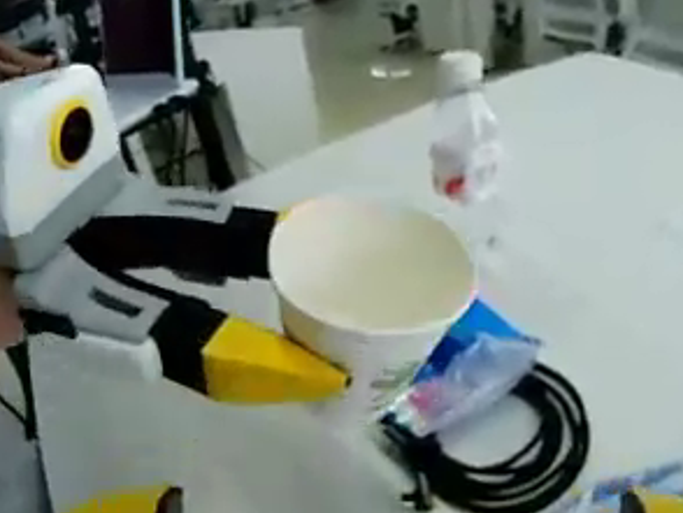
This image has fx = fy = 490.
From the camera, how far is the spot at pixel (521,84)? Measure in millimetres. The spot at pixel (521,84) sits about 803mm away.
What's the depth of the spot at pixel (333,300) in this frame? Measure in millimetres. The depth is 165mm.
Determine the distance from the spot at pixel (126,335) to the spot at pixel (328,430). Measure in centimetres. Close to 18.6cm.
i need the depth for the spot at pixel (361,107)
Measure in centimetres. Close to 323.3cm.
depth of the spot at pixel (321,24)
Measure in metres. Its depth is about 5.093m.
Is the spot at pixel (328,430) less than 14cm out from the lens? No
